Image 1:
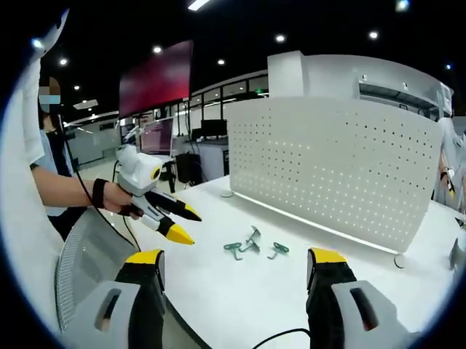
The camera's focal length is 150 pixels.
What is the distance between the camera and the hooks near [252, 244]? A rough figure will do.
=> Approx. 0.4 meters.
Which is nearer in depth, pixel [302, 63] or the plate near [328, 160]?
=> The plate near [328, 160].
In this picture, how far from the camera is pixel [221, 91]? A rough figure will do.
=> Approx. 4.3 meters.
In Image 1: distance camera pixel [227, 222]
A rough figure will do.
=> Approx. 0.5 meters.
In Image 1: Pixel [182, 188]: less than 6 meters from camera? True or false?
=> True.
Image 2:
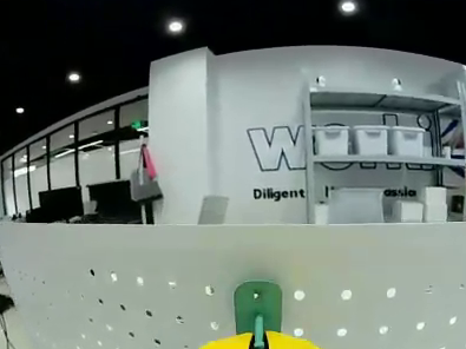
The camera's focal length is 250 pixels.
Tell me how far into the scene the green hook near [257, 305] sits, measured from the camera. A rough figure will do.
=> Approx. 0.1 meters.
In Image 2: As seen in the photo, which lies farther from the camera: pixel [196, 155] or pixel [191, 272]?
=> Pixel [196, 155].
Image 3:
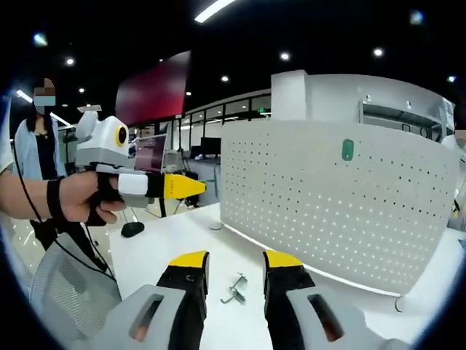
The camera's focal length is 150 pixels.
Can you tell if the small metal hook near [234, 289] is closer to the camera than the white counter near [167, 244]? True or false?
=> True.
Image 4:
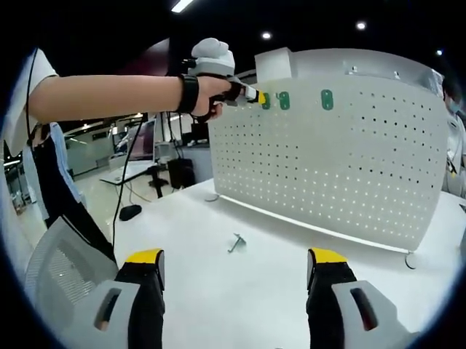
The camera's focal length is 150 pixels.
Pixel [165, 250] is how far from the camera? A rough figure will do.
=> Approx. 0.3 meters.
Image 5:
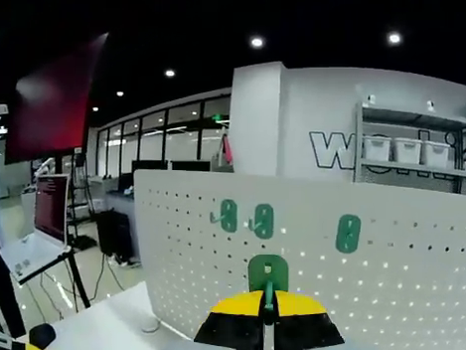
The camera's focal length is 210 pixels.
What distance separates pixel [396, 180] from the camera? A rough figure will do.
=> Approx. 1.9 meters.
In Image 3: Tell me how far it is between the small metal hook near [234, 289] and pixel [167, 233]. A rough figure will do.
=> Approx. 0.3 meters.
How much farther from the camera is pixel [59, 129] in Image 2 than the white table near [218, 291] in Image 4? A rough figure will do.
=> 3.8 meters.
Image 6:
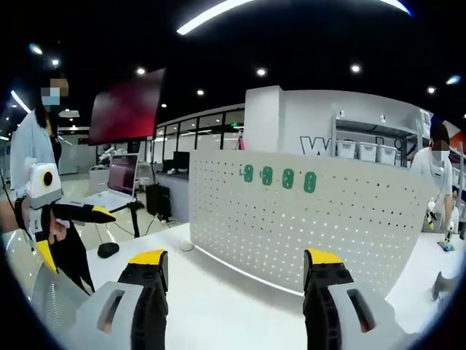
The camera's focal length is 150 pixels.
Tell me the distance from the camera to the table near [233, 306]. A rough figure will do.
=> Approx. 0.3 meters.
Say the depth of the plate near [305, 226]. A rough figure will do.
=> Approx. 0.3 meters.
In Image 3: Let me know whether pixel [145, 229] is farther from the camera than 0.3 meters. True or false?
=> True.
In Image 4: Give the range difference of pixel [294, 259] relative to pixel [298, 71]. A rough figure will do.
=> Approx. -1.8 meters.
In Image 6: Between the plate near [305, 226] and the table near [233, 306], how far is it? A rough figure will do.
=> Approx. 0.3 meters.
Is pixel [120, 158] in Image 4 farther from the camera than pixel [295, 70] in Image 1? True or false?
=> True.
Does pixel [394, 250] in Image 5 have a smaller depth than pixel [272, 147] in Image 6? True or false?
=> True.
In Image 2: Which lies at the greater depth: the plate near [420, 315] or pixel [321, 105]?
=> Pixel [321, 105].
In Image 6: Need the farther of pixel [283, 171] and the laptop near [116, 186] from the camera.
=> The laptop near [116, 186].
